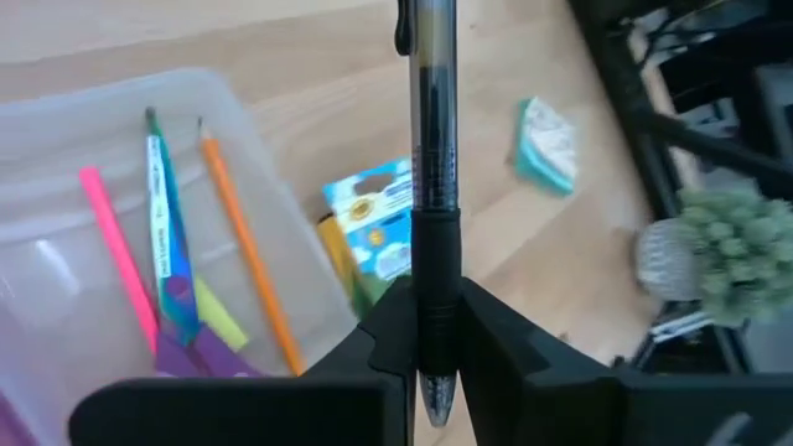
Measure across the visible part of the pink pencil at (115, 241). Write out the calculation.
Actual size: about 9.1 cm
Opposite edges: (86, 167), (155, 342)
Size in the image = sqrt((155 - 86)^2 + (342 - 167)^2) = 188 px
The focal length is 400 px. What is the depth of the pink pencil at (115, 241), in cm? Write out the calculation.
Depth = focal length * actual size / size in the image = 400 * 9.1 / 188 = 19.4 cm
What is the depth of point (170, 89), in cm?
21.8
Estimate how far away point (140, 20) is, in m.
0.218
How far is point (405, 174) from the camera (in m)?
0.270
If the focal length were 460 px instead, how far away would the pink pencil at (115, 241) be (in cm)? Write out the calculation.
Depth = focal length * actual size / size in the image = 460 * 9.1 / 188 = 22.3 cm
